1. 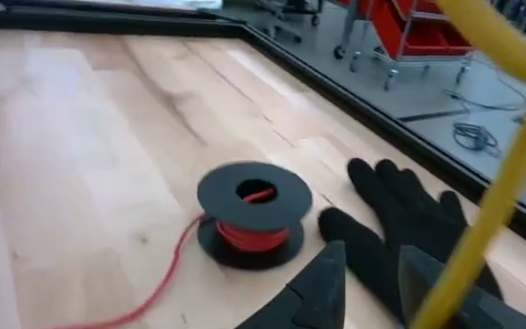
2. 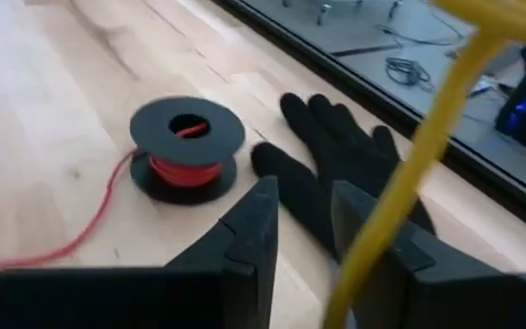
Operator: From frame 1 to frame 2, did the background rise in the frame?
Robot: Yes
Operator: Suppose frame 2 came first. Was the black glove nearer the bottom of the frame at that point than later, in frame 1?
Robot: No
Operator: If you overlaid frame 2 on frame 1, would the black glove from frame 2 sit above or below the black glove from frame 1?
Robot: Above
